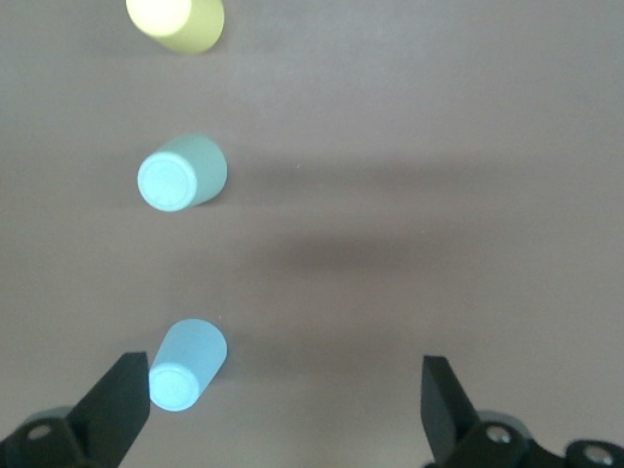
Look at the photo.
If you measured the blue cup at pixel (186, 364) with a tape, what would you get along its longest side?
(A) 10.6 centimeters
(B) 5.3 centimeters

A

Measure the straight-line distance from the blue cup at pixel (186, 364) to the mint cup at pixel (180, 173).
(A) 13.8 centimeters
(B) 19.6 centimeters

B

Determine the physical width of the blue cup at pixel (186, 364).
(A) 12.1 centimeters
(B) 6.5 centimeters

B

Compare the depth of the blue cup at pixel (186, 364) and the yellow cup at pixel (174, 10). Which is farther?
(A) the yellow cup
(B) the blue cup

B

